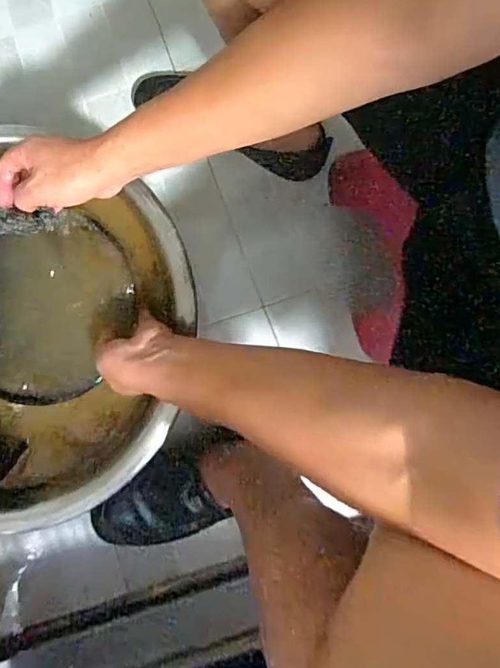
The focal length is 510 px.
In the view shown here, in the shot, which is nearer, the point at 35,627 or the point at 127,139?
the point at 127,139

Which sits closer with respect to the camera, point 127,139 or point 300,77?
point 300,77

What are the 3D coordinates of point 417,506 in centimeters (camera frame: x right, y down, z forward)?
(9.0, 8.9, 39.0)

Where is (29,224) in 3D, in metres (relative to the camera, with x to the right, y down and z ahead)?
(-0.216, -0.107, 0.459)

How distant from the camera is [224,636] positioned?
75.0cm

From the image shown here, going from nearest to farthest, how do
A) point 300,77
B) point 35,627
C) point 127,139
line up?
point 300,77 < point 127,139 < point 35,627

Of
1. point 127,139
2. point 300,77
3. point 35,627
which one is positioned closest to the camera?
point 300,77

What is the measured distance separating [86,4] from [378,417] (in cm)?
68.7

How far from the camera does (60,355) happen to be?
0.604 m

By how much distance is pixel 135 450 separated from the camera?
25.38 inches

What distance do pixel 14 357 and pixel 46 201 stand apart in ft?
0.814

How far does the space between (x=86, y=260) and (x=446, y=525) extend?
0.416 m

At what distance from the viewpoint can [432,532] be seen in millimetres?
387

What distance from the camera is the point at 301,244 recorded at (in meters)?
0.775

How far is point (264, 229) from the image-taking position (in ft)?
2.553

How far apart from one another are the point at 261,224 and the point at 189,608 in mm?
502

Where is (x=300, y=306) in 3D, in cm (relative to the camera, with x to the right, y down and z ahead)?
(6.0, -5.5, 76.8)

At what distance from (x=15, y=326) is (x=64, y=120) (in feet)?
1.064

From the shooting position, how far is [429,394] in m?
0.407

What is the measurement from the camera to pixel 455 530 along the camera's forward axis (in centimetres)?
38.2

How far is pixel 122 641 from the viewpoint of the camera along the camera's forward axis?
30.01 inches

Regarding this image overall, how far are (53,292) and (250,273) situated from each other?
0.983 ft
